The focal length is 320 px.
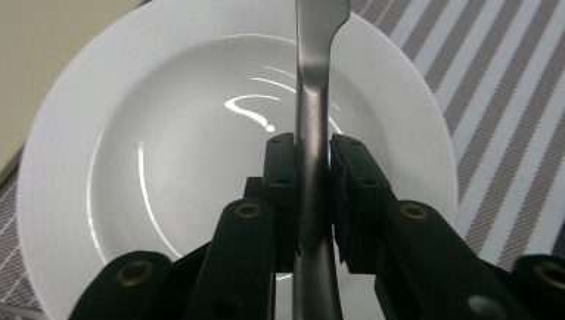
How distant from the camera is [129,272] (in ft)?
0.186

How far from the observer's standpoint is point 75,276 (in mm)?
148

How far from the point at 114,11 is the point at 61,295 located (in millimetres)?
172

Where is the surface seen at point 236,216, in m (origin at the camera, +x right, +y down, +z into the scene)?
(-0.010, 0.012, 0.068)

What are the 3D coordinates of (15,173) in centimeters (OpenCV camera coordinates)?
(-15.5, 0.8, 18.7)

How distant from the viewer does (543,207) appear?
196 millimetres

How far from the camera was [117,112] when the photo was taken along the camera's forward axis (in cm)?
17.1

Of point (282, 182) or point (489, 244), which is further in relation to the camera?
point (489, 244)

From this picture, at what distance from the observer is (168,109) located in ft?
0.611

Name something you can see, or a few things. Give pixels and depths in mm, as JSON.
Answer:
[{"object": "knife", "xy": [314, 65], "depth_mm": 98}]

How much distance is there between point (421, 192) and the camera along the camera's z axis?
0.535 feet

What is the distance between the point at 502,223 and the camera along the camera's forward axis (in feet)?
0.633

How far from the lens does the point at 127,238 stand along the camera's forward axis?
166 millimetres

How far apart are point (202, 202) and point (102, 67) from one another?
9.0cm

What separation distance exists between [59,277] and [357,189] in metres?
0.146

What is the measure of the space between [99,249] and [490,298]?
0.162 meters

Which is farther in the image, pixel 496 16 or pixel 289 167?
pixel 496 16
